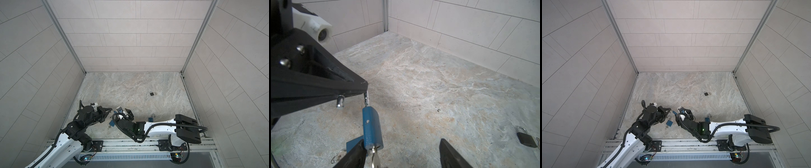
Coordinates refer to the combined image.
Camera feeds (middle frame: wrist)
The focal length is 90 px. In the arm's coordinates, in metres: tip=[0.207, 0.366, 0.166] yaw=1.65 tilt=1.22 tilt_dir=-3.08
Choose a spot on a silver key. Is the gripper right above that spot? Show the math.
Silver key: pixel (375, 157)
Where the gripper would land: (396, 166)
Error right in the image ~ -0.021 m
Error up in the image ~ -0.010 m (measured in the arm's xy plane; from this camera angle, the point appears above the landing spot)
Image right, in the arm's axes = (cos(yaw), sin(yaw)) = (cos(1.65), sin(1.65)) = (-0.079, 0.997)
Image up, in the arm's axes = (-sin(yaw), cos(yaw)) = (-0.997, -0.079)
Move = error right * image right + error up * image up = -0.021 * (-0.079, 0.997) + (-0.010) * (-0.997, -0.079) = (0.012, -0.020) m
New position = tip + move = (0.207, 0.366) + (0.012, -0.020) = (0.219, 0.346) m
Length of the move = sqrt(0.012**2 + (-0.020)**2) = 0.023 m
Lined up (within 0.02 m)? 0.023 >= 0.02, so no
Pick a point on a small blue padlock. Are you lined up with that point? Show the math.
Small blue padlock: pixel (371, 127)
Where the gripper would land: (396, 166)
Error right in the image ~ -0.026 m
Error up in the image ~ 0.009 m
Image right, in the arm's axes = (cos(yaw), sin(yaw)) = (cos(1.65), sin(1.65)) = (-0.079, 0.997)
Image up, in the arm's axes = (-sin(yaw), cos(yaw)) = (-0.997, -0.079)
Move = error right * image right + error up * image up = -0.026 * (-0.079, 0.997) + 0.009 * (-0.997, -0.079) = (-0.007, -0.027) m
New position = tip + move = (0.207, 0.366) + (-0.007, -0.027) = (0.200, 0.339) m
Length of the move = sqrt((-0.007)**2 + (-0.027)**2) = 0.028 m
Lined up (within 0.02 m)? 0.028 >= 0.02, so no
